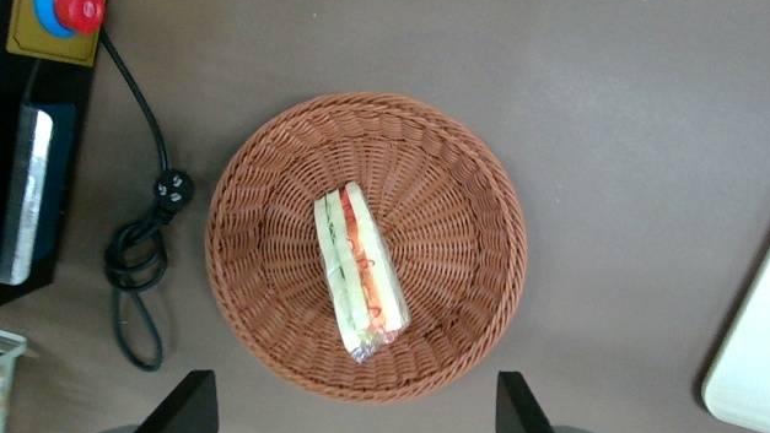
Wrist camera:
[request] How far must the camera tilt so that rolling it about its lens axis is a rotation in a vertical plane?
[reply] 78°.
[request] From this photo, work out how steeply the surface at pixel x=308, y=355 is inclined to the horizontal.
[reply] 57°.
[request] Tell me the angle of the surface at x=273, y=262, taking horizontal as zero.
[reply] 4°.
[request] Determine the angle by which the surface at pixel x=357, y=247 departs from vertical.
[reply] 53°.
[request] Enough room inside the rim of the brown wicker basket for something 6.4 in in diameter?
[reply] Yes.
